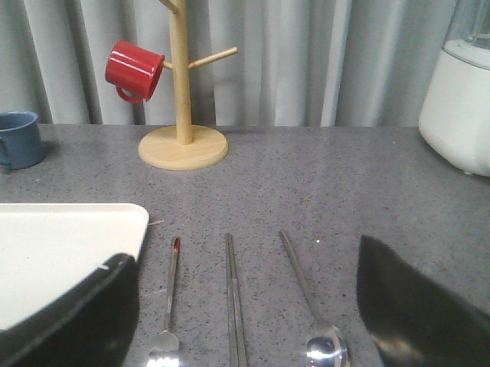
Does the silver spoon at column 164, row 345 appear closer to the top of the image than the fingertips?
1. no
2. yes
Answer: 1. no
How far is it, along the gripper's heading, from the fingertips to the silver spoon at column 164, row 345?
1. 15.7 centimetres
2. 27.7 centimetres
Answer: 1. 15.7 centimetres
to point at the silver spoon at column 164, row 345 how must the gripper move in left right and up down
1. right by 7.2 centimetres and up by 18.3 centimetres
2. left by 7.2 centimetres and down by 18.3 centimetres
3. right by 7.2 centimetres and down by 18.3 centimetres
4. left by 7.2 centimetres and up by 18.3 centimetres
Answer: 2. left by 7.2 centimetres and down by 18.3 centimetres
